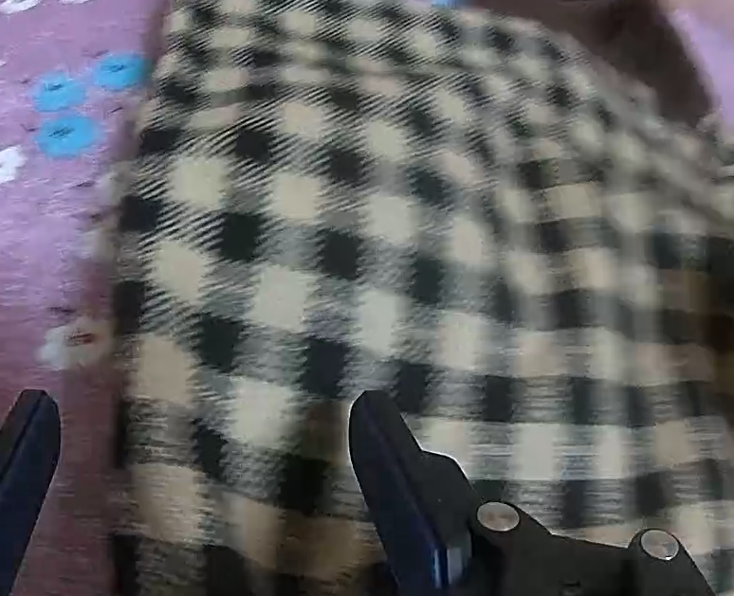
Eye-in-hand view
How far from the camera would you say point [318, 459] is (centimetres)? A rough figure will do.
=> 14 cm.
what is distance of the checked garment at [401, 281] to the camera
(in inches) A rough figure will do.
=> I'd estimate 6 in.
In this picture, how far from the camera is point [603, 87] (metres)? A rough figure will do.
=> About 0.26 m.
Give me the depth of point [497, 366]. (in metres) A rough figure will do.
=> Its depth is about 0.17 m.
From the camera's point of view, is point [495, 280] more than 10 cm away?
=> yep
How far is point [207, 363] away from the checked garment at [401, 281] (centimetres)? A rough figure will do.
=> It comes to 6 cm.
